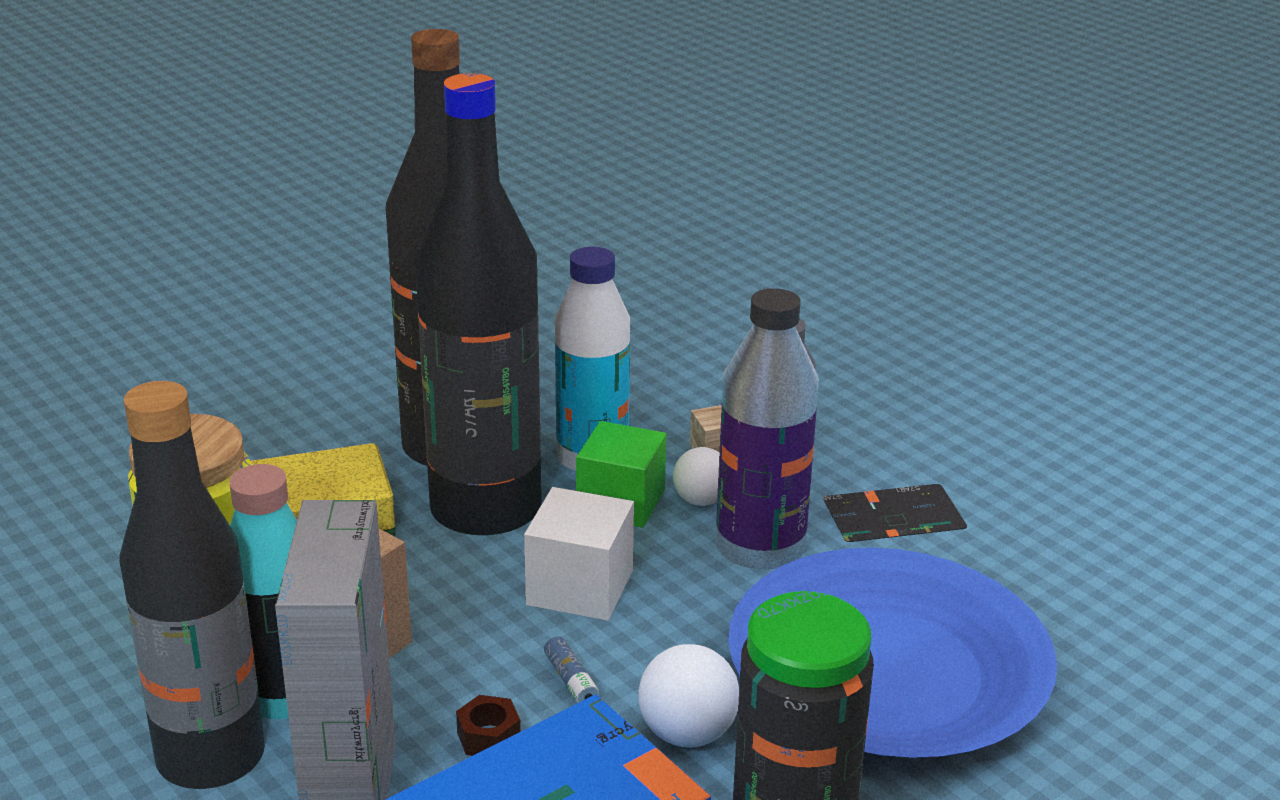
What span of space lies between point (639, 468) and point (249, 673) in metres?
0.308

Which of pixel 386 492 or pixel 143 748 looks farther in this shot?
pixel 386 492

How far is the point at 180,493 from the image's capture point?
2.793 ft

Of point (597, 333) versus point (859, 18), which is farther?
point (859, 18)

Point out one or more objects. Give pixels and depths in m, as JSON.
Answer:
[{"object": "bottle", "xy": [767, 438], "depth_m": 1.056}, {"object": "card", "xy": [894, 512], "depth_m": 1.164}]

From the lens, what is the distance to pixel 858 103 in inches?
71.17

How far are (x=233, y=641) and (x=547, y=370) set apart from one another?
1.548ft

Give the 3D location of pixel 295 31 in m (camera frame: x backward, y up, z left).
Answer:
(-1.974, 0.424, 0.396)

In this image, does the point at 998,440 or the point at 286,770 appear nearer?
the point at 286,770

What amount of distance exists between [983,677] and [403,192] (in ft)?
1.559

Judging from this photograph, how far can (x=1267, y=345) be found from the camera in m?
1.372

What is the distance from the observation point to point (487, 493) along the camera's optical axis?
3.669ft

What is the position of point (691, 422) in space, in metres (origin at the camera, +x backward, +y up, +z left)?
(-1.222, -0.016, -0.037)

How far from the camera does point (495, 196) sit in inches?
40.86

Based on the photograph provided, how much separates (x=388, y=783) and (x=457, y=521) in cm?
24.2

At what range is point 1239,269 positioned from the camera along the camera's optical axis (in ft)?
4.880

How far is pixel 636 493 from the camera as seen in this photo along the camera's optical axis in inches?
44.55

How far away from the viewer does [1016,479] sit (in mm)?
1202
